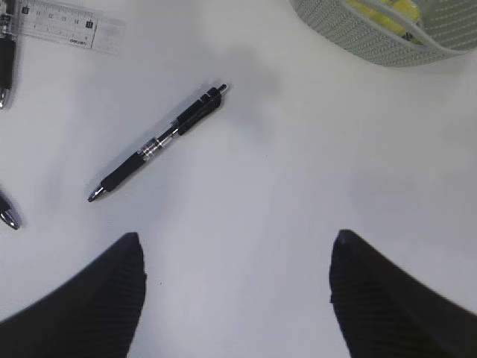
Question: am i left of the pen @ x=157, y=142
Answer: No.

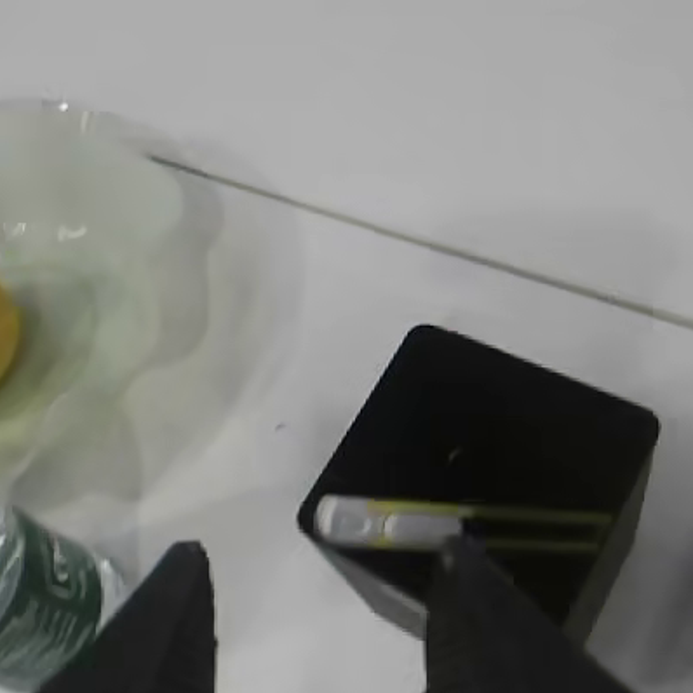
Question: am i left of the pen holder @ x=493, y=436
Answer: Yes.

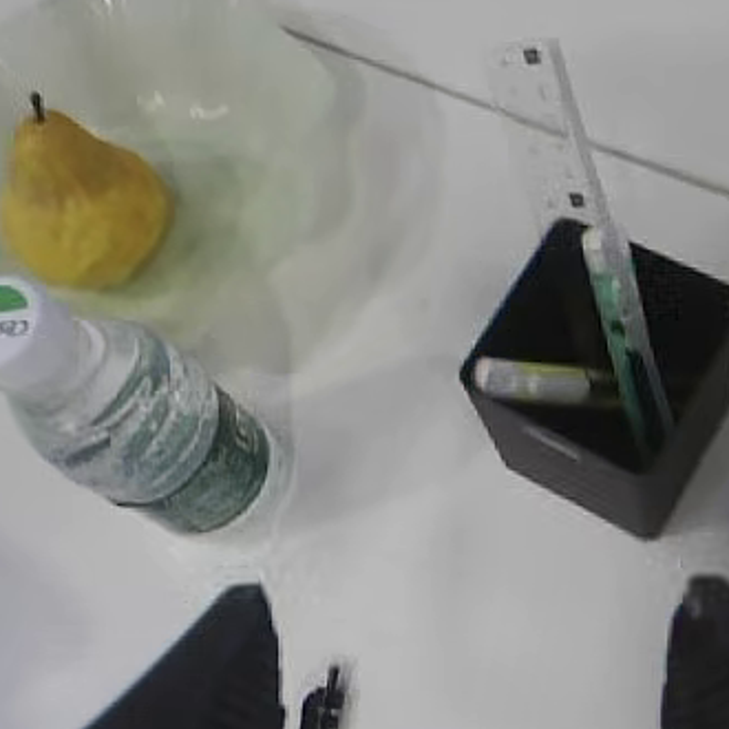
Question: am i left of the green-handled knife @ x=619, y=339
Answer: Yes.

